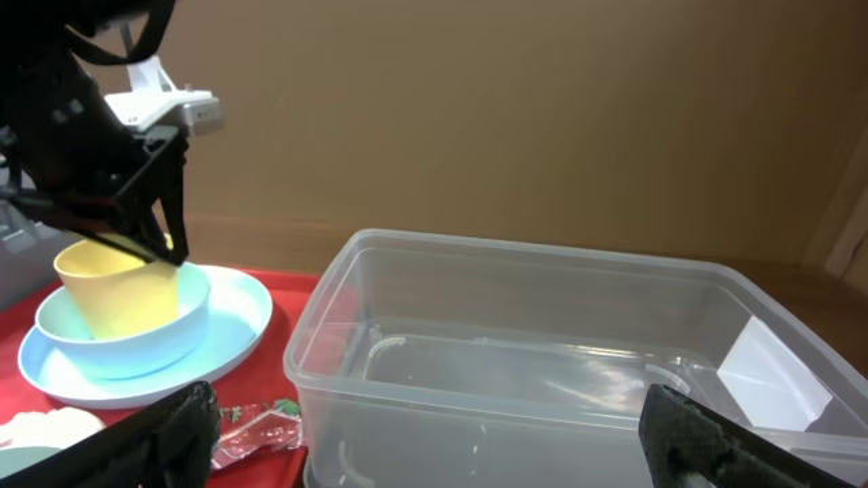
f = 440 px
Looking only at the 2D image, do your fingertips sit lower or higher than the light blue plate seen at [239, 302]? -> lower
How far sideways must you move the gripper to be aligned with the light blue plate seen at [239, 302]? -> left: 0.184 m
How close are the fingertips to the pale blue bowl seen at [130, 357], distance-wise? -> 0.301 m
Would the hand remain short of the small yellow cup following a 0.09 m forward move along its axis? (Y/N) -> Y
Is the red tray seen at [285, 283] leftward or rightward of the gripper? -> left
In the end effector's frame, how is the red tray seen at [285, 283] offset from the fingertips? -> left: 0.154 m; down: 0.160 m; forward: 0.329 m
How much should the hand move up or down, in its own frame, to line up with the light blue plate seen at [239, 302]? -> down: 0.155 m
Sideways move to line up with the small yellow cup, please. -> left: 0.222 m
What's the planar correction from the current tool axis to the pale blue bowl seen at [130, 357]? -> left: 0.211 m; down: 0.129 m
